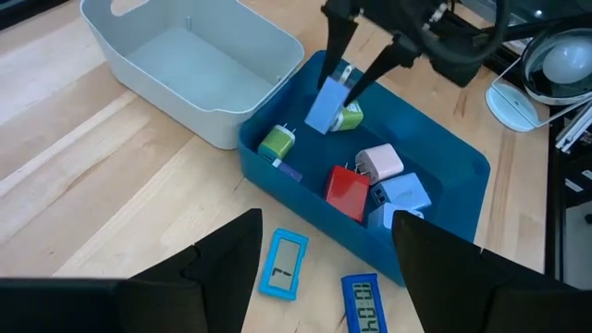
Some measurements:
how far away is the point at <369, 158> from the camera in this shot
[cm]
36.1 cm.

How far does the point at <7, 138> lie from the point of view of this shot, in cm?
28.0 cm.

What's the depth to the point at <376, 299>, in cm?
30.1 cm.

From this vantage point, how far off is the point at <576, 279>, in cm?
40.2 cm.

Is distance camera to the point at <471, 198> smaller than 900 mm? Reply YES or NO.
YES.

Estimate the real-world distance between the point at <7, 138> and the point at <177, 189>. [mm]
160 mm.

